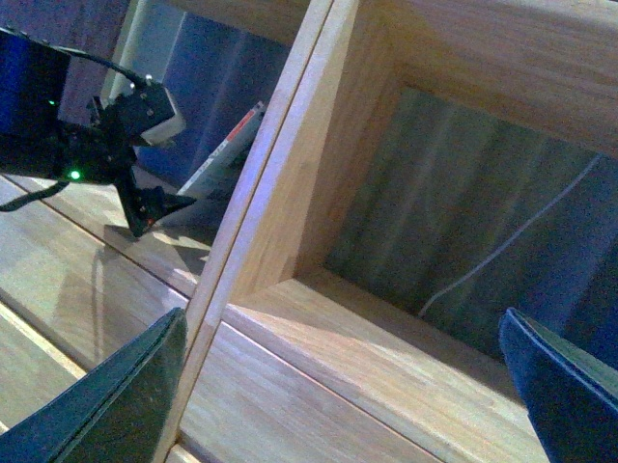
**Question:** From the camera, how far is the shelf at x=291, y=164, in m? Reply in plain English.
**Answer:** The shelf at x=291, y=164 appears at a camera distance of 0.372 m.

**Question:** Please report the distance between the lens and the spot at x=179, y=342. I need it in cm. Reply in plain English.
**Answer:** The spot at x=179, y=342 has a depth from the camera of 9.5 cm.

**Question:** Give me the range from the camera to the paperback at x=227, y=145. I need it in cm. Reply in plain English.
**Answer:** The estimated depth of the paperback at x=227, y=145 from the camera is 44.2 cm.

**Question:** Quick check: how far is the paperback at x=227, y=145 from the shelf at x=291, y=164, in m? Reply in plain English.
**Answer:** The 3D distance between the paperback at x=227, y=145 and the shelf at x=291, y=164 comes to 0.110 m.

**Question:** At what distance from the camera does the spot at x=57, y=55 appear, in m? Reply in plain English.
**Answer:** Along the camera's viewing axis, the spot at x=57, y=55 is 0.318 m out.

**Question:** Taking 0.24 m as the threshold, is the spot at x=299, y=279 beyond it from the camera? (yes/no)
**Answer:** yes

